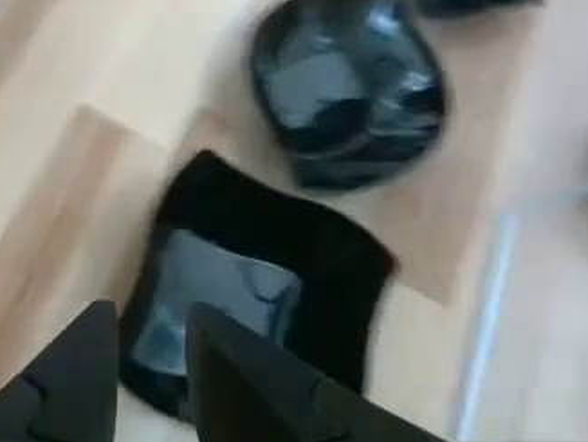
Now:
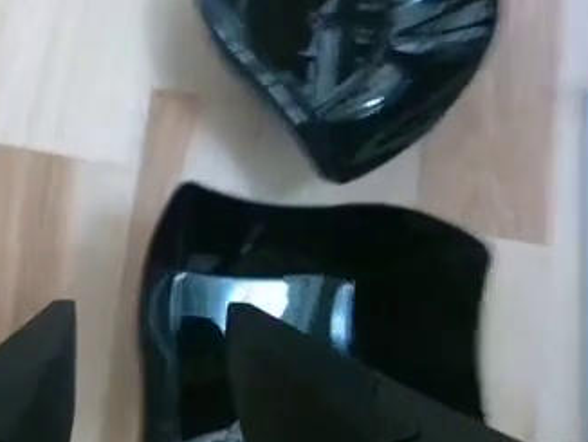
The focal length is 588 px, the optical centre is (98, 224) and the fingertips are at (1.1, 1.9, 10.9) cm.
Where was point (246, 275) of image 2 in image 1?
[227, 246]
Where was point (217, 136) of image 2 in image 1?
[234, 151]
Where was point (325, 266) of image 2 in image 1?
[287, 259]
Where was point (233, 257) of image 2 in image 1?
[222, 226]
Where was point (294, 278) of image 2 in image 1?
[261, 263]
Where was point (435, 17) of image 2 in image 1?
[398, 118]
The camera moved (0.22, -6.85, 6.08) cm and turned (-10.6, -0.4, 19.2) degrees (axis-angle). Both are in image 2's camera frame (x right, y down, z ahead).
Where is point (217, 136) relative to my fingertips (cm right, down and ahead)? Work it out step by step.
In image 1: (234, 151)
Lens distortion: small
Corrected for the turn = (234, 151) rotated by (10.6, 0.4, -19.2) degrees = (193, -6)
Disparity in y = -6 - 136 = -142 px
Pixels from centre = -6 - 224 = -230 px
Depth = (focal length · move down - pixels from centre · move ahead) / disparity = (588 · (-6.85) - (-230) · 6.08) / (-142) = (-4027.8 - (-1398.4)) / (-142) = -2629.4 / (-142) = 18.5 cm
Right of the camera = (x - centre x) · depth / focal length = (217 - 98) · 18.5 / 588 = 3.7 cm
Down from the camera = (y - centre y) · depth / focal length = (136 - 224) · 18.5 / 588 = -2.8 cm
From the fingertips = (right, down, depth) - fingertips = (3.7, -2.8, 18.5) - (1.1, 1.9, 10.9) = (2.6, -4.7, 7.6) cm
Would the fingertips close on that exact spot? no
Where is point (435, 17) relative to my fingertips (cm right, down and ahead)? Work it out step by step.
In image 1: (398, 118)
Lens distortion: small
Corrected for the turn = (398, 118) rotated by (10.6, 0.4, -19.2) degrees = (350, -101)
Disparity in y = -101 - 17 = -118 px
Pixels from centre = -101 - 224 = -325 px
Depth = (focal length · move down - pixels from centre · move ahead) / disparity = (588 · (-6.85) - (-325) · 6.08) / (-118) = (-4027.8 - (-1976)) / (-118) = -2051.8 / (-118) = 17.4 cm
Right of the camera = (x - centre x) · depth / focal length = (435 - 98) · 17.4 / 588 = 10.0 cm
Down from the camera = (y - centre y) · depth / focal length = (17 - 224) · 17.4 / 588 = -6.1 cm
From the fingertips = (right, down, depth) - fingertips = (10.0, -6.1, 17.4) - (1.1, 1.9, 10.9) = (8.9, -8.0, 6.5) cm
Would the fingertips close on that exact spot? no
